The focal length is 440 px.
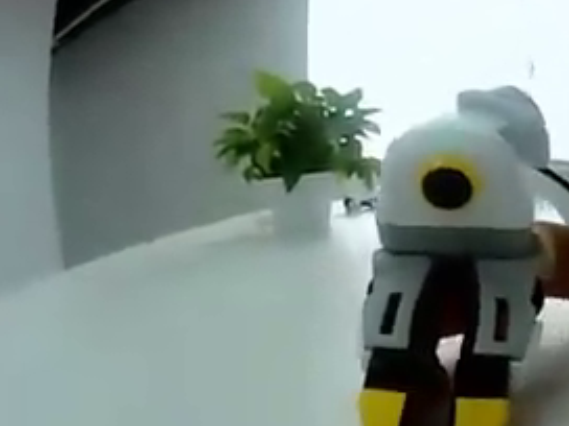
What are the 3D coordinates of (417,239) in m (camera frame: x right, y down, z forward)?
(0.063, 0.012, 0.204)

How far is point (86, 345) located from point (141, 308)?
0.115 metres

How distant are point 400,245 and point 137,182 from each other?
329.7 centimetres

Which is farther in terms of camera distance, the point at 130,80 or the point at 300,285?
the point at 130,80

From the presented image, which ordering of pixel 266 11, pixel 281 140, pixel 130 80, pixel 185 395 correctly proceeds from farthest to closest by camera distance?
1. pixel 130 80
2. pixel 266 11
3. pixel 281 140
4. pixel 185 395

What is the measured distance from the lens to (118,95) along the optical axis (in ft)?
10.880

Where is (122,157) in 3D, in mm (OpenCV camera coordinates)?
(-1284, -498, 3328)

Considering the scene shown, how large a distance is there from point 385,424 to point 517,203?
11.0 centimetres

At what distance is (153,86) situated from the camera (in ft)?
10.242

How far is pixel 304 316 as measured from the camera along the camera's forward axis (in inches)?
14.78

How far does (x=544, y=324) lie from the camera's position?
0.290 metres

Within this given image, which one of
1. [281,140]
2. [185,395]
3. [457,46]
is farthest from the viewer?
[457,46]

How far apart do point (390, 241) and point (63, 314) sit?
1.632ft

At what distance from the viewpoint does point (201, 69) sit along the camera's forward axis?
9.551ft

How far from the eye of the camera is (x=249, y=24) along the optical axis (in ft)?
8.920

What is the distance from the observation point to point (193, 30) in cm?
293.1

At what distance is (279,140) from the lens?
940mm

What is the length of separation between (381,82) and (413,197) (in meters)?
2.417

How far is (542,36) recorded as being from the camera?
198.6cm

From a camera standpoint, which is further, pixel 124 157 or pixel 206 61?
pixel 124 157

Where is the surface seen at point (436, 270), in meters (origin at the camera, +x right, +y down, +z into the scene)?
(0.076, 0.028, 0.212)

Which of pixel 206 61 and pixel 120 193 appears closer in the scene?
pixel 206 61

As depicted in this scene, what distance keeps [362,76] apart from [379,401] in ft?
8.265
